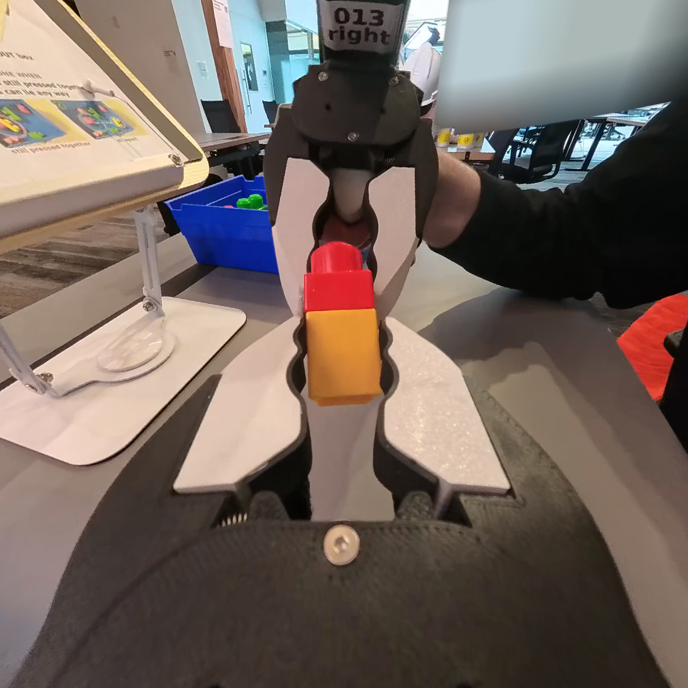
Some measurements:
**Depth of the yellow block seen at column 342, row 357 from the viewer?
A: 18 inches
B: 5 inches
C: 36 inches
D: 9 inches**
B

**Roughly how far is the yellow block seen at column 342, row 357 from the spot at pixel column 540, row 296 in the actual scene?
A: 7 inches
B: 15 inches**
B

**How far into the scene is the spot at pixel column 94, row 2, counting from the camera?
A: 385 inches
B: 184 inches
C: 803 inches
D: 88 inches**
B

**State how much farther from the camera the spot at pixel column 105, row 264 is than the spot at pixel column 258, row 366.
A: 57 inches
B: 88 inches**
B

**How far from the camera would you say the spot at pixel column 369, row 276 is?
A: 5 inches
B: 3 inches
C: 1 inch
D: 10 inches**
A

